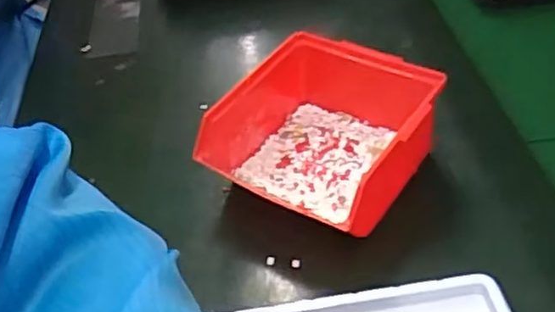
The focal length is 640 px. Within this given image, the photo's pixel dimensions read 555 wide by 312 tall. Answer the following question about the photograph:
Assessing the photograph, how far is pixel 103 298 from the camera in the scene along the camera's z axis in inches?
11.23

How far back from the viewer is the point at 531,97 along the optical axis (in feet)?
2.22

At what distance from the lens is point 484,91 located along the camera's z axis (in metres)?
0.51

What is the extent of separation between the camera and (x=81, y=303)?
0.29 metres

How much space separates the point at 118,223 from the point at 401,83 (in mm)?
230

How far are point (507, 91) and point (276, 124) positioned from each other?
0.30 meters

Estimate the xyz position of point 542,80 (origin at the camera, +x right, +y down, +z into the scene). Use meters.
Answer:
(0.267, -0.077, 0.665)

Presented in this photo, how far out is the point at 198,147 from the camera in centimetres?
42.0

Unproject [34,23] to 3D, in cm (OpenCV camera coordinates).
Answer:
(-30.6, -16.7, 77.6)

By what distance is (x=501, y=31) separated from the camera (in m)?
0.63

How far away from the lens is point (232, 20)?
0.64 m

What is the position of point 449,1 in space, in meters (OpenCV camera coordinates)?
(0.178, -0.162, 0.671)

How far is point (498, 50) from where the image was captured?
64.5cm

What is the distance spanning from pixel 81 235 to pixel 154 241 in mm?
40

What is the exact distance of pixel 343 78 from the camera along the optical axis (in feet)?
1.57
